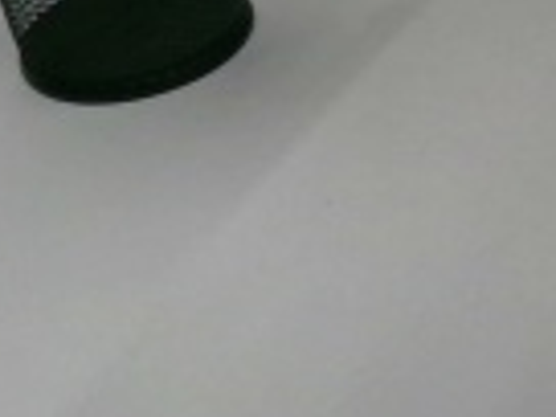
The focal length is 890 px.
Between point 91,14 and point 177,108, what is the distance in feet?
0.13

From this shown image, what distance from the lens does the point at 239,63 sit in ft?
0.96

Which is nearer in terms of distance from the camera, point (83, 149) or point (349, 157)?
point (349, 157)

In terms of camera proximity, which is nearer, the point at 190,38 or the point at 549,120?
the point at 549,120

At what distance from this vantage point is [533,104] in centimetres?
25.4

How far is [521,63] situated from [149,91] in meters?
0.11

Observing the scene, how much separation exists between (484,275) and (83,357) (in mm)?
93

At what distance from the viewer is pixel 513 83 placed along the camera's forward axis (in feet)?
0.86

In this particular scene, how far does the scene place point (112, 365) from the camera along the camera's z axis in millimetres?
196

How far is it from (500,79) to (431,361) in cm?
11.0

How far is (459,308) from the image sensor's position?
0.20 m

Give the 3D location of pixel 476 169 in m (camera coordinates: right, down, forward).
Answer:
(0.051, -0.010, 0.234)

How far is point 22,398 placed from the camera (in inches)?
7.56

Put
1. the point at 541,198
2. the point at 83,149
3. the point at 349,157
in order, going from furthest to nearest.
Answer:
the point at 83,149 → the point at 349,157 → the point at 541,198

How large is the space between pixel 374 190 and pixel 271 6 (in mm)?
115

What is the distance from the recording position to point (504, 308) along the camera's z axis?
19.6cm

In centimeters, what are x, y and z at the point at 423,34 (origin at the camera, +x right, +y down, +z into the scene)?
(4.6, -5.6, 29.2)

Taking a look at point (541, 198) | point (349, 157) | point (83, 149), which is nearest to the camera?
point (541, 198)

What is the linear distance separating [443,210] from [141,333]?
80 mm

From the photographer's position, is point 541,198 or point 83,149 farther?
point 83,149

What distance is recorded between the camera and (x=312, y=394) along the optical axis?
18.3cm

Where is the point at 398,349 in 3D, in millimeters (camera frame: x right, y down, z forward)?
(25, 30, 190)

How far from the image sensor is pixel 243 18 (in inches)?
11.84
